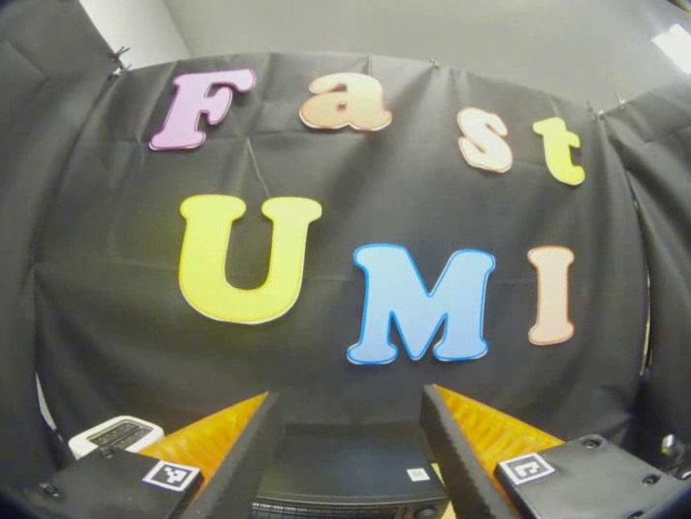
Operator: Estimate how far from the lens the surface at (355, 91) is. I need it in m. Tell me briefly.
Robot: 0.788 meters or so.
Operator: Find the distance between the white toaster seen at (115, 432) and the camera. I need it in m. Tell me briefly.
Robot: Depth: 0.403 meters.
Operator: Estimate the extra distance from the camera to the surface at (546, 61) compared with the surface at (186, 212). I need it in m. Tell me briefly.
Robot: Depth difference is 0.687 meters.
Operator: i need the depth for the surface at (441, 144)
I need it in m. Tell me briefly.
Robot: The camera is 0.791 meters from the surface at (441, 144).
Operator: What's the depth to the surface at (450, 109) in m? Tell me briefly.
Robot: Approximately 0.811 meters.
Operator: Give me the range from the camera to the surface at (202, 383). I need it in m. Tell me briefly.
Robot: That's 0.638 meters.
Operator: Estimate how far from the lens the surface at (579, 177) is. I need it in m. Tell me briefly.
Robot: Maybe 0.826 meters.
